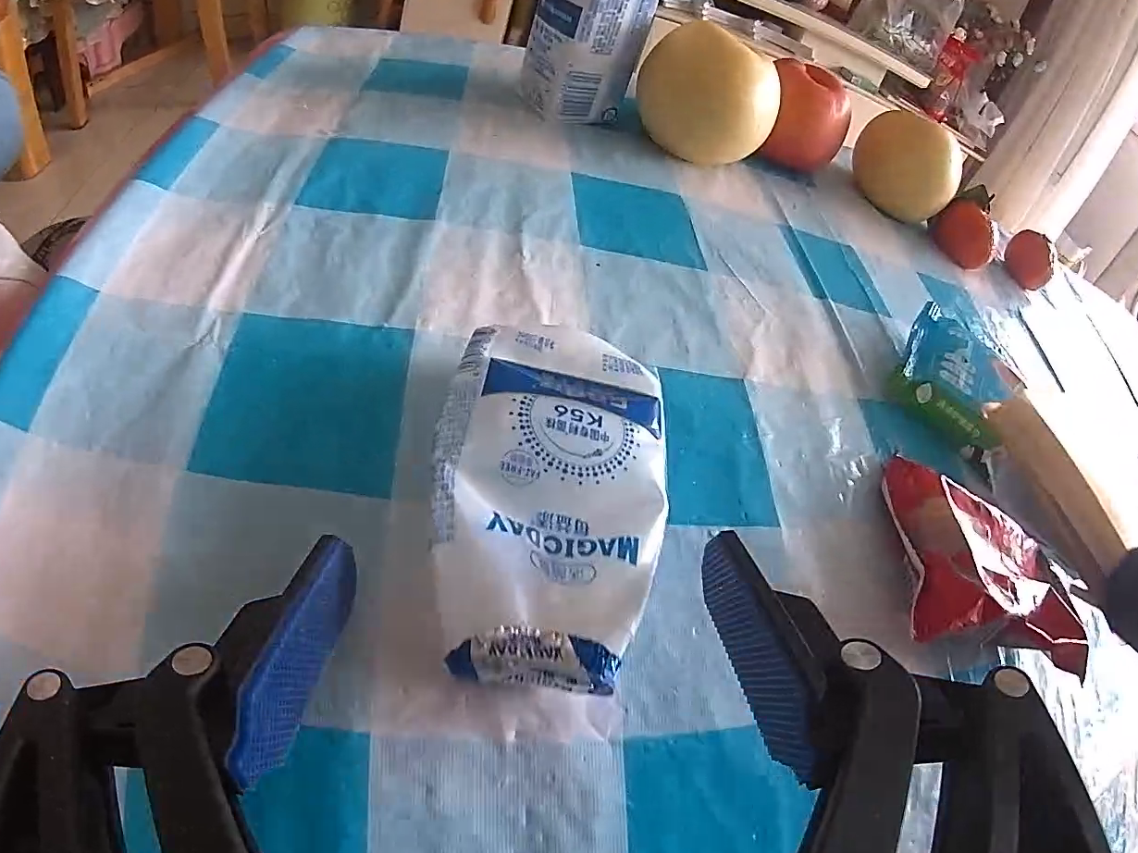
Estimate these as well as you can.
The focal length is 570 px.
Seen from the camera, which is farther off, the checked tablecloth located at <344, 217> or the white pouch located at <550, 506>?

checked tablecloth

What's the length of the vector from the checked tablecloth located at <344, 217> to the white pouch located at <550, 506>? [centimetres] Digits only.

13.9

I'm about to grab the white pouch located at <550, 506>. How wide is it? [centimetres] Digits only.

5.0

